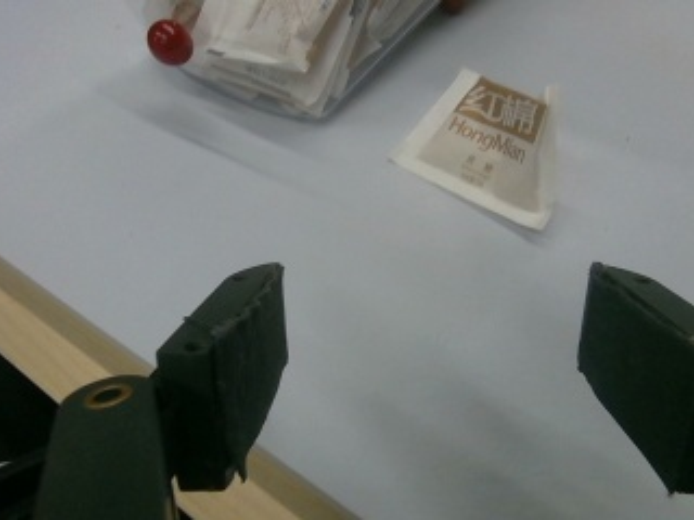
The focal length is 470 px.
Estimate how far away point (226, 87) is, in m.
0.213
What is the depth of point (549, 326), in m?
0.145
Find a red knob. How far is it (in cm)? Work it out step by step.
Position in the image: (168, 35)
Edges: (148, 42), (191, 42)
Apparent size = 191 - 148 = 43 px
True size ≈ 1.6 cm
Depth = focal length * true size / apparent size = 470 * 1.6 / 43 = 17.5 cm
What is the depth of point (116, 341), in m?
0.145
